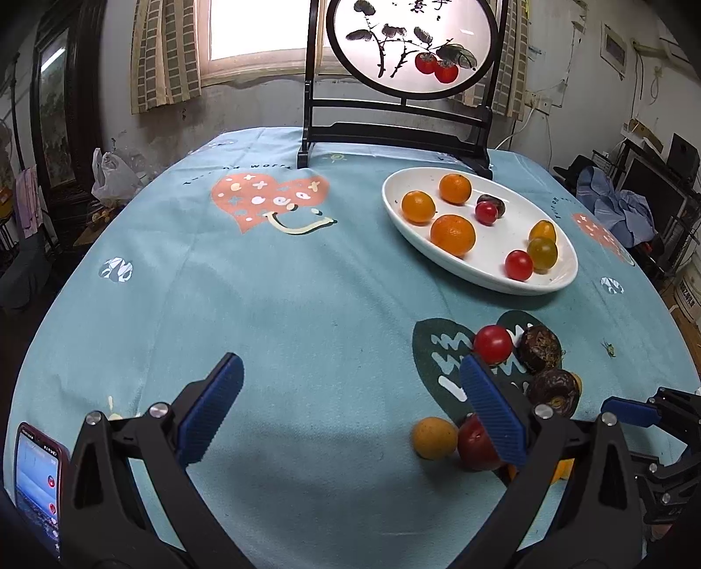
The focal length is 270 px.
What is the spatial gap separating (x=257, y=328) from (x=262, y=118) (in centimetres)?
105.8

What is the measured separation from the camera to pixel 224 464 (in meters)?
0.114

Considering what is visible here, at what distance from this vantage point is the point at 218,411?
0.081 meters

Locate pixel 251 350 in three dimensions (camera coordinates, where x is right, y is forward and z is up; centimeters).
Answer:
(-6.8, 17.3, -5.0)

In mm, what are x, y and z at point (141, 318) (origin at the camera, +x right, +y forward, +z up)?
(-175, 173, -35)

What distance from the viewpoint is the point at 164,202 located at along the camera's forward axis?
28.4 centimetres

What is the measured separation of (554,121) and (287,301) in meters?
1.485

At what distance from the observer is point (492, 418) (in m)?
0.075

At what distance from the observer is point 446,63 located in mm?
338

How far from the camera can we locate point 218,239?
0.821 feet

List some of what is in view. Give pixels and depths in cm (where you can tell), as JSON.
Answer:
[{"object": "phone", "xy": [34, 486]}, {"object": "dark red fruit", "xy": [476, 444], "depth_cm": 11.0}, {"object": "white oval plate", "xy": [551, 287], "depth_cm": 18.9}, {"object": "round painted screen", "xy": [412, 49]}]

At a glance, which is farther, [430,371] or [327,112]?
[327,112]

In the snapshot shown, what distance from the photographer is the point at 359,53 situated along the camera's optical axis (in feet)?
1.159

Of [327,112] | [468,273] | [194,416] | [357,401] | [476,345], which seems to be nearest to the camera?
[194,416]

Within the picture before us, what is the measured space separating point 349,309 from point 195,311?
12.4cm

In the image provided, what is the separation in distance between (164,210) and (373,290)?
10.95 inches

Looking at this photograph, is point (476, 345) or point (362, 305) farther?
point (362, 305)

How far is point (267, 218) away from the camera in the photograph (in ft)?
0.926
